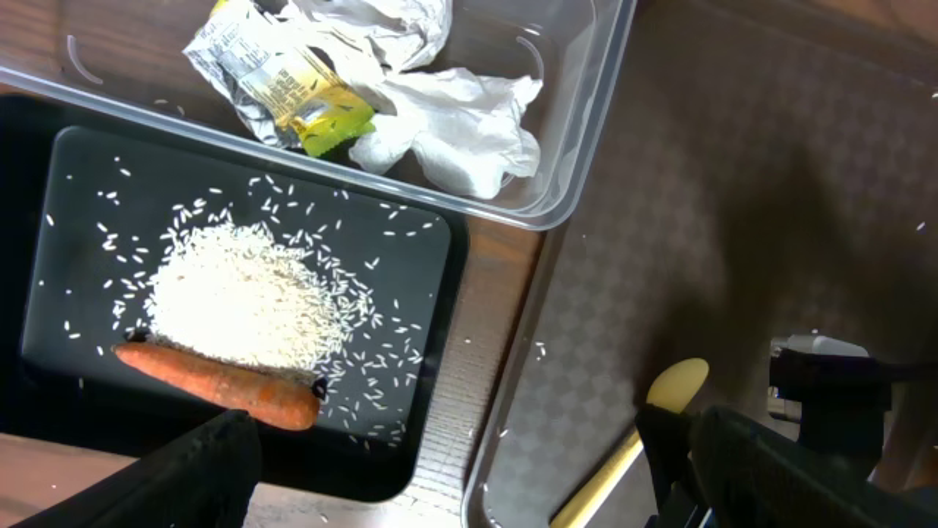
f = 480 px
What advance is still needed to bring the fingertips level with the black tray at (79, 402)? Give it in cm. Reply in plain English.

16.2 cm ahead.

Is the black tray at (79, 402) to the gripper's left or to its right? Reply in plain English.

Left, as far as I can tell.

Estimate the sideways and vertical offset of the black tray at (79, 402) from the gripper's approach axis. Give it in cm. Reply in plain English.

It's 25.3 cm left and 14.2 cm down in the gripper's frame.

